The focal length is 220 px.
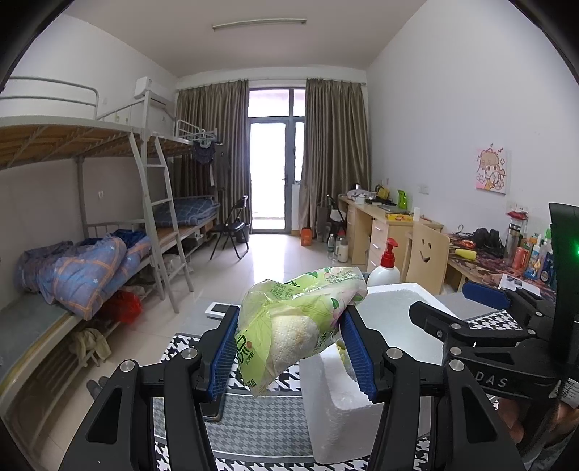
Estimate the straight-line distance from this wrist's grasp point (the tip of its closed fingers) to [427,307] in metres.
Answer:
0.098

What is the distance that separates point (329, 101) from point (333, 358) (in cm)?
388.3

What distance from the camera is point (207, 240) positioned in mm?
3224

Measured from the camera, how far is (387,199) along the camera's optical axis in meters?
2.680

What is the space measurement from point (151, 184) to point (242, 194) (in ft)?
5.017

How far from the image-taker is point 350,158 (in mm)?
3343

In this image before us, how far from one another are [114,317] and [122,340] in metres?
0.187

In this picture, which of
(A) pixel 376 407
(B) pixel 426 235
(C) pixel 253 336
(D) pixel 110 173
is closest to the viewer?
(C) pixel 253 336

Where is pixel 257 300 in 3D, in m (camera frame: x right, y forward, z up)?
(-0.015, 0.095, -0.021)

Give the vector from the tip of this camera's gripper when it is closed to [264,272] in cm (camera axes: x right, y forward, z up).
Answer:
(-29.1, 229.1, -18.9)

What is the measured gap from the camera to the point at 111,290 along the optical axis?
102.5cm

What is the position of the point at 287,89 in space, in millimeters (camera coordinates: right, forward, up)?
(-61, 3110, 2811)

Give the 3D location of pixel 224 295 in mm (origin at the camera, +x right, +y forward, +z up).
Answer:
(-606, 1947, -388)

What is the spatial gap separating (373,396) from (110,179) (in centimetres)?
304.4

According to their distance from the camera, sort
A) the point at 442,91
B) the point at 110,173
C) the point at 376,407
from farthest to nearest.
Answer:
the point at 110,173
the point at 442,91
the point at 376,407

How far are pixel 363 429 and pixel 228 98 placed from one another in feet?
13.393

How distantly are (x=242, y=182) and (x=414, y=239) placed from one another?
296.5 cm

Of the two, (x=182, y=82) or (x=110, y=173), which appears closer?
(x=110, y=173)

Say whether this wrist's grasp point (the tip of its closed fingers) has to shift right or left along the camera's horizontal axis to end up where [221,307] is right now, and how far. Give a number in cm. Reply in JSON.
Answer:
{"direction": "left", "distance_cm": 16.1}

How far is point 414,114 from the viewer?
5.916 feet

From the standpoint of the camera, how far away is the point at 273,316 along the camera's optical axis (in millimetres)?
90

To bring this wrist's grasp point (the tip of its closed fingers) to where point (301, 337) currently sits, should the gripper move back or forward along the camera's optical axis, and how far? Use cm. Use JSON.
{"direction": "back", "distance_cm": 4.1}

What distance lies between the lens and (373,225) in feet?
6.293

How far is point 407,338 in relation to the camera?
27.8 cm

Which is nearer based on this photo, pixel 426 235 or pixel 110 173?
pixel 426 235

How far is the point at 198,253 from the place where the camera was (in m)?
2.898
